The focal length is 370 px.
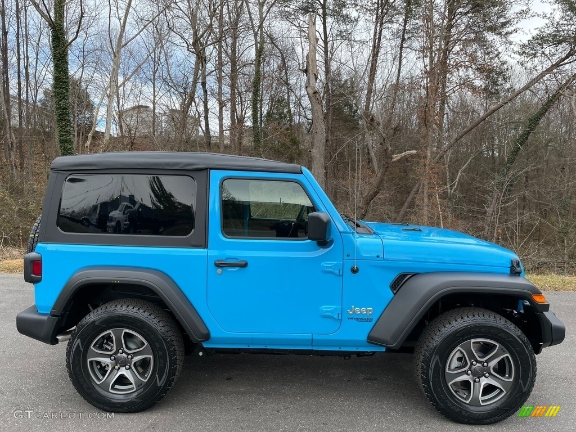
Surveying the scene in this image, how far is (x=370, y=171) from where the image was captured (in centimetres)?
1585

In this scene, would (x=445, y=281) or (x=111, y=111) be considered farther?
(x=111, y=111)

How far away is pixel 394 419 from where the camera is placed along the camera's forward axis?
2740mm

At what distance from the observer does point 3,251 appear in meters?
9.05

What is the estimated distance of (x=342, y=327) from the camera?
110 inches

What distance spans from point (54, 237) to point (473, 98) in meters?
14.2

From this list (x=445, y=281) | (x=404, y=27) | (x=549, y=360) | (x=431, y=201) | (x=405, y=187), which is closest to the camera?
(x=445, y=281)

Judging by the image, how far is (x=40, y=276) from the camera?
2.87 m

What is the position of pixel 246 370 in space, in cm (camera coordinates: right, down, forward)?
(-39, 145, 346)

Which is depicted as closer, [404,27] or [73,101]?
[404,27]

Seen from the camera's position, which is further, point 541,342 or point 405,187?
point 405,187

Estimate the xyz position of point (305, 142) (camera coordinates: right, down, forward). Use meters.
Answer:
(0.92, -3.97, 19.80)

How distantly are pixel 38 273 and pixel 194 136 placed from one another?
17262 mm

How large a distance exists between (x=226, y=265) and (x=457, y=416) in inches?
79.3

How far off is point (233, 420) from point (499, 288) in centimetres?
215

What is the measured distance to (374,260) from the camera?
109 inches

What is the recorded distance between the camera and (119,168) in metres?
2.89

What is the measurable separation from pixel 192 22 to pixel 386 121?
10.2 m

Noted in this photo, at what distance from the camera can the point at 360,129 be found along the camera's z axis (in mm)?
18250

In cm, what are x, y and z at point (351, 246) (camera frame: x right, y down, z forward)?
(48, 23, 279)

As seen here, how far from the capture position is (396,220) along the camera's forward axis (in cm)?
1578

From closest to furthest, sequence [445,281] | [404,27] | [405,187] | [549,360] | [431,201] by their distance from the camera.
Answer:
[445,281], [549,360], [431,201], [404,27], [405,187]

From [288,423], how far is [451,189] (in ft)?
52.0
